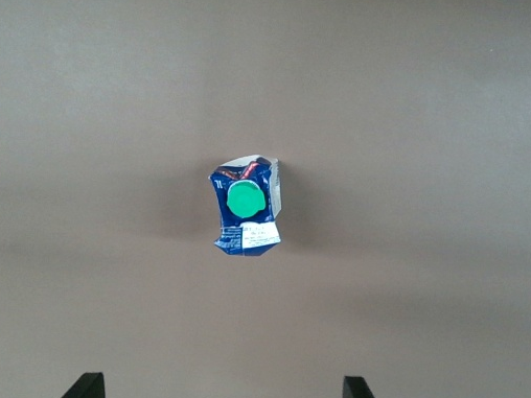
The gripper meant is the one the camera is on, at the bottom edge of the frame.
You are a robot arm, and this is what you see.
Which way is the green cap from the fingertips, left or right, and how far, in inches? Count right as positive.
Answer: 0.2
What's the forward offset of the green cap from the fingertips along the tool axis, in inches?
Answer: 8.4
